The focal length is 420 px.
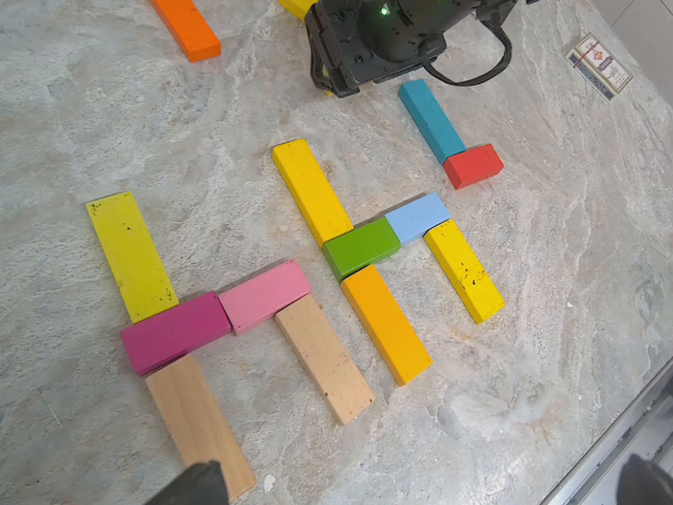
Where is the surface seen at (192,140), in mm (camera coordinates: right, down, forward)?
(-109, -84, 367)

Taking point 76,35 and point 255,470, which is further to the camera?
point 76,35

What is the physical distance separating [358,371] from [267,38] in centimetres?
30.6

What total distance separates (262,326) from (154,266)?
81mm

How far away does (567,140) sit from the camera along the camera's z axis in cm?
46.1

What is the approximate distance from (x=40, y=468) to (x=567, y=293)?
0.408 metres

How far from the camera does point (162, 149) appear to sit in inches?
14.24

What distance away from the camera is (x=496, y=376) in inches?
13.43

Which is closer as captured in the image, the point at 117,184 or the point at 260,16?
the point at 117,184

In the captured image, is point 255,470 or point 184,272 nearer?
point 255,470

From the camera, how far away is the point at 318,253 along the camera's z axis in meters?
0.358

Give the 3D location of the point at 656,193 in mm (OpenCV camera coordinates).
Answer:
(403, -69, 462)

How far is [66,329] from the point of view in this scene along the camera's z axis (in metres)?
0.306

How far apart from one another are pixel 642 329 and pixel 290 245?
1.178 ft

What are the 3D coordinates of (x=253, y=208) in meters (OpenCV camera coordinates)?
(-0.061, -0.033, 0.355)

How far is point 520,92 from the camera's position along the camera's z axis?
1.549 feet

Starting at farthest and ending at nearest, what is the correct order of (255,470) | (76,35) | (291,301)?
(76,35) → (291,301) → (255,470)

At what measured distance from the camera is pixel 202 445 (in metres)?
0.289

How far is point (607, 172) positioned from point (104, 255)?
506 mm

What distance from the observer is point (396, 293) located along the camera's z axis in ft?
1.151

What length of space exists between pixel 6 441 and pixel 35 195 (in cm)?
14.4

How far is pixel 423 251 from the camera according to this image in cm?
37.1

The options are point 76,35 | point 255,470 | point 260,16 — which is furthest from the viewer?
point 260,16
